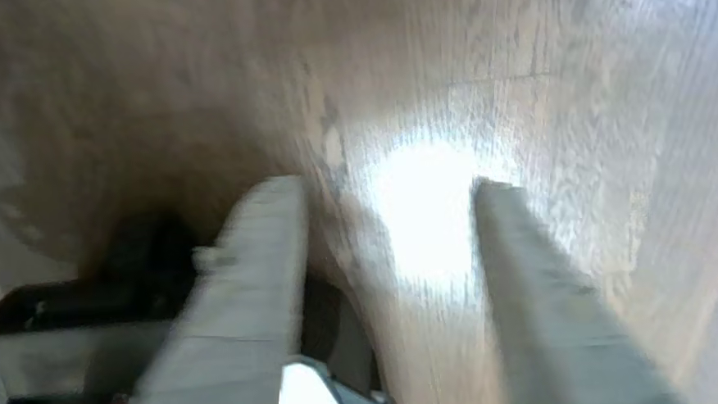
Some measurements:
Query: How far does the spot at (329, 240) lie from the point of view of this shot (centimetres)?
Result: Close to 74.8cm.
Query: How far does the spot at (608, 146) lie from the point of view of this shot (centimetres)?
Result: Close to 66.4cm.
Query: How far does the spot at (492, 164) lie from the point of view of this shot (centimetres)?
Result: Close to 68.0cm.
Query: How far does the spot at (106, 4) lie from the point of view of this shot (centimetres)?
Result: Close to 58.9cm.
